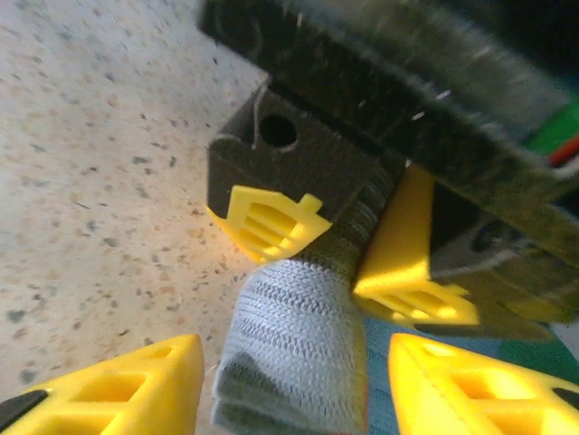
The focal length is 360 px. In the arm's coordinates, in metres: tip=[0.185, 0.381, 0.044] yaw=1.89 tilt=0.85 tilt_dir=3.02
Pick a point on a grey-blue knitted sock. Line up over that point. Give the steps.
Grey-blue knitted sock: pixel (292, 376)
Where the gripper would land: (296, 352)
Error right in the image: about -0.003 m
Error up in the image: about -0.005 m
Image right, in the arm's axes = (cos(yaw), sin(yaw)) = (cos(1.89), sin(1.89)) = (-0.314, 0.949)
Image up, in the arm's axes = (-sin(yaw), cos(yaw)) = (-0.949, -0.314)
Move = error right * image right + error up * image up = -0.003 * (-0.314, 0.949) + (-0.005) * (-0.949, -0.314) = (0.006, -0.001) m
New position = tip + move = (0.185, 0.381) + (0.006, -0.001) = (0.191, 0.380) m
Distance to move = sqrt(0.006^2 + (-0.001)^2) = 0.006 m
Lined up already (within 0.02 m)? 0.006 < 0.02, so yes
